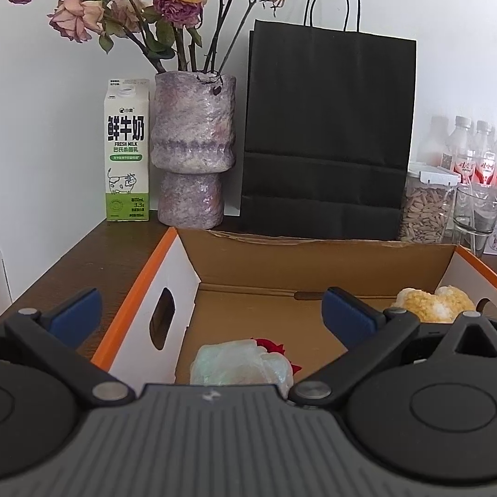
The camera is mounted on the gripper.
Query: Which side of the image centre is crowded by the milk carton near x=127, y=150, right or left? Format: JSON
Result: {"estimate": "left"}
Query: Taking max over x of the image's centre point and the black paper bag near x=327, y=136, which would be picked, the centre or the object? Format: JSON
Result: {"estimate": "the object"}
